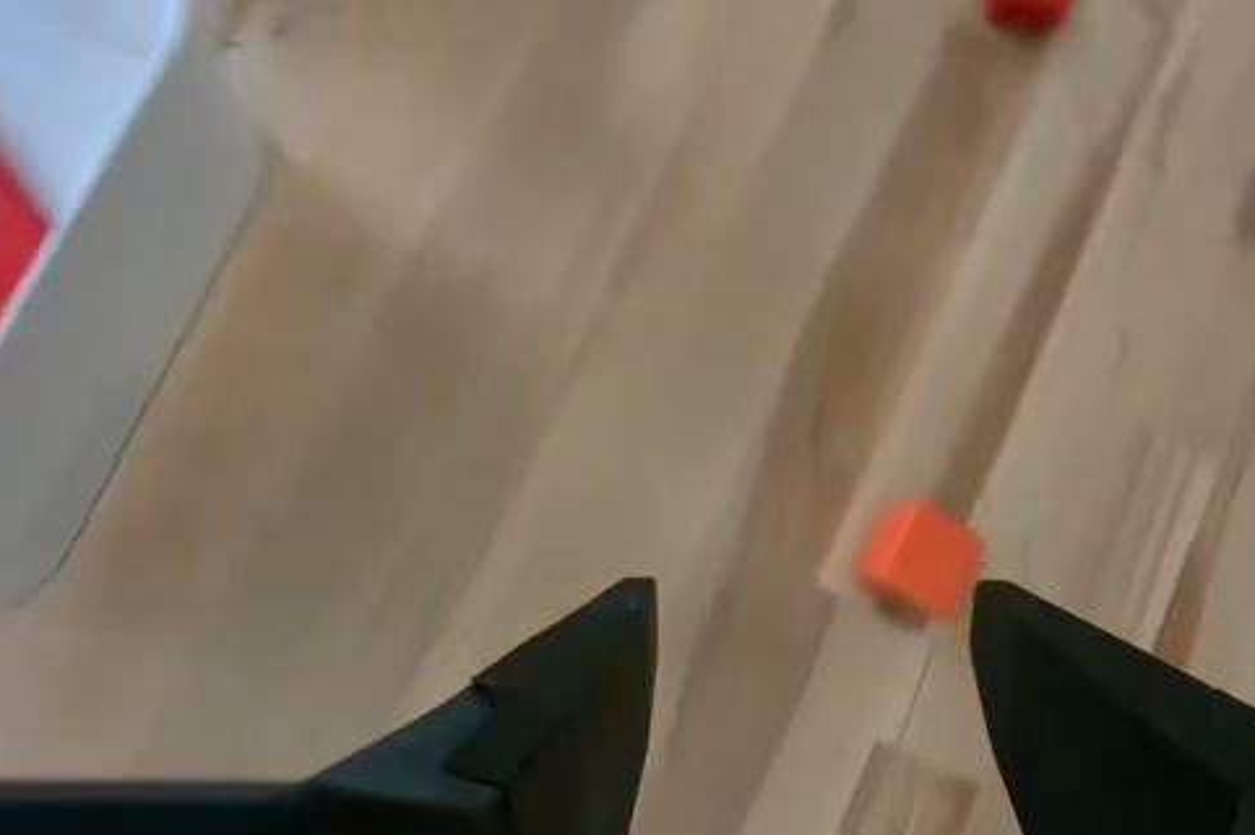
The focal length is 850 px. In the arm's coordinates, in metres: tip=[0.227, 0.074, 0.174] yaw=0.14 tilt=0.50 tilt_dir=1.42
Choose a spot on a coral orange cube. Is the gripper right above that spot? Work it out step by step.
Coral orange cube: pixel (923, 550)
Spot straight below the gripper: (698, 599)
Error right in the image ≈ 0.073 m
Error up in the image ≈ 0.017 m
Image right, in the arm's axes = (cos(yaw), sin(yaw)) = (cos(0.14), sin(0.14)) = (0.990, 0.140)
Image up, in the arm's axes = (-sin(yaw), cos(yaw)) = (-0.140, 0.990)
Move = error right * image right + error up * image up = 0.073 * (0.990, 0.140) + 0.017 * (-0.140, 0.990) = (0.070, 0.027) m
Goal = tip + move = (0.227, 0.074) + (0.070, 0.027) = (0.297, 0.101) m
Length of the move = sqrt(0.070^2 + 0.027^2) = 0.075 m
Lined up (within 0.02 m)? 0.075 >= 0.02, so no
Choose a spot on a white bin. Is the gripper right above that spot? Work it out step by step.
White bin: pixel (84, 79)
Spot straight below the gripper: (698, 599)
Error right in the image ≈ -0.207 m
Error up in the image ≈ 0.171 m
Image right, in the arm's axes = (cos(yaw), sin(yaw)) = (cos(0.14), sin(0.14)) = (0.990, 0.140)
Image up, in the arm's axes = (-sin(yaw), cos(yaw)) = (-0.140, 0.990)
Move = error right * image right + error up * image up = -0.207 * (0.990, 0.140) + 0.171 * (-0.140, 0.990) = (-0.229, 0.140) m
Goal = tip + move = (0.227, 0.074) + (-0.229, 0.140) = (-0.002, 0.214) m
Length of the move = sqrt((-0.229)^2 + 0.140^2) = 0.268 m
Lined up (within 0.02 m)? 0.268 >= 0.02, so no
